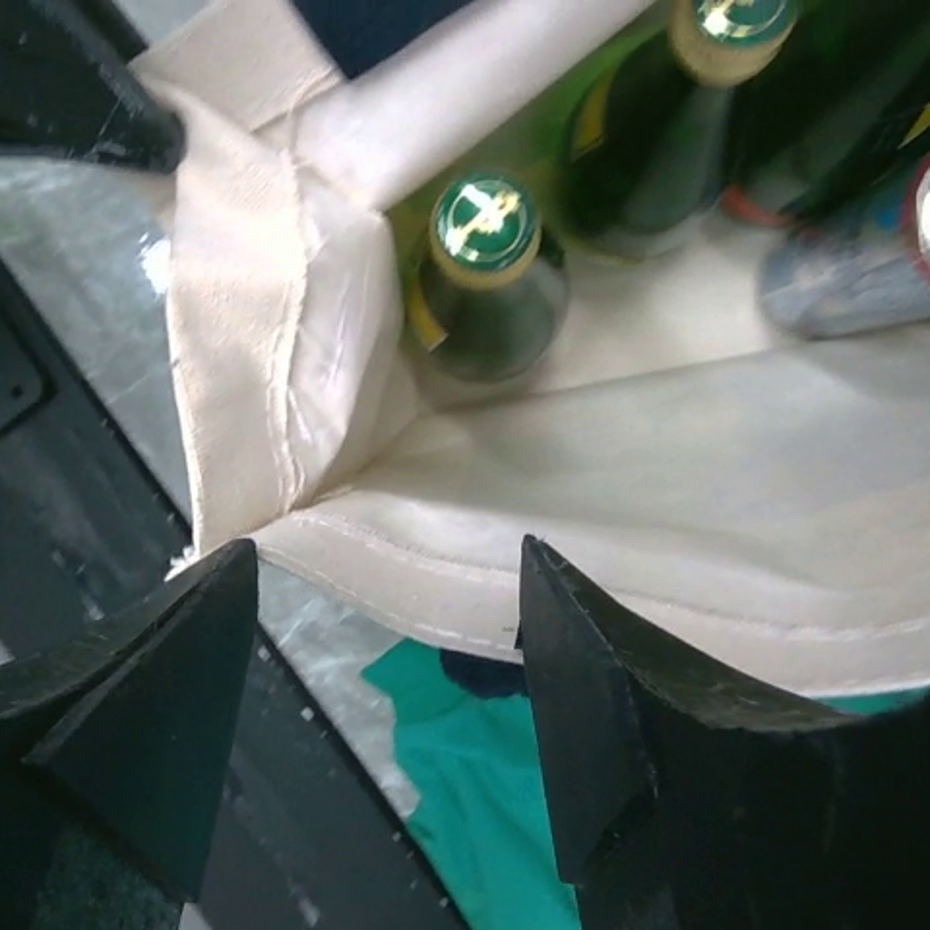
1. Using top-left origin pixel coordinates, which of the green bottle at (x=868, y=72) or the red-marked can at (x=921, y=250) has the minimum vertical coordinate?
The green bottle
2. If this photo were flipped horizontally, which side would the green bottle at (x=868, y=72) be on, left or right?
Left
